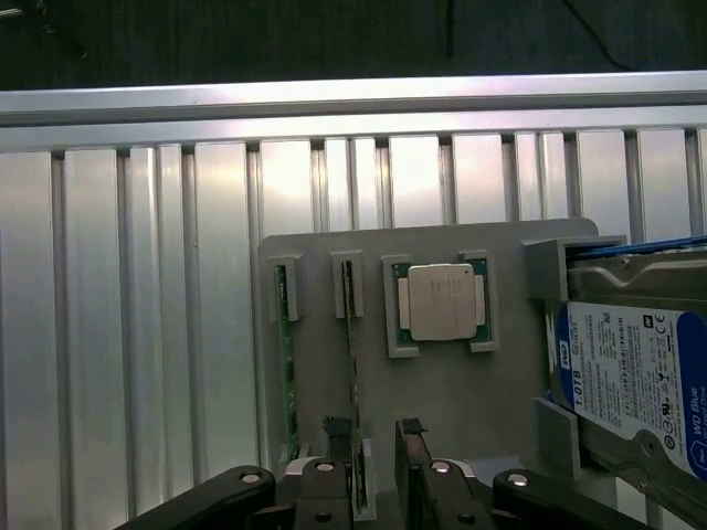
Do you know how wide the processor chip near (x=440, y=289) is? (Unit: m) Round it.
approximately 0.04 m
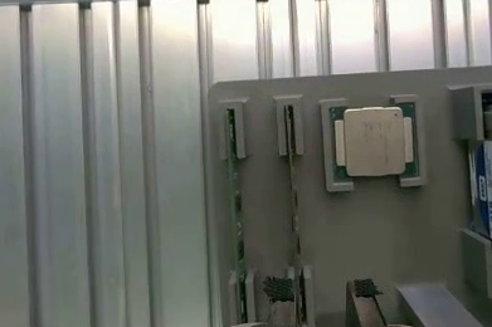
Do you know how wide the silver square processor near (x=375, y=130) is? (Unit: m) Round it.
approximately 0.04 m
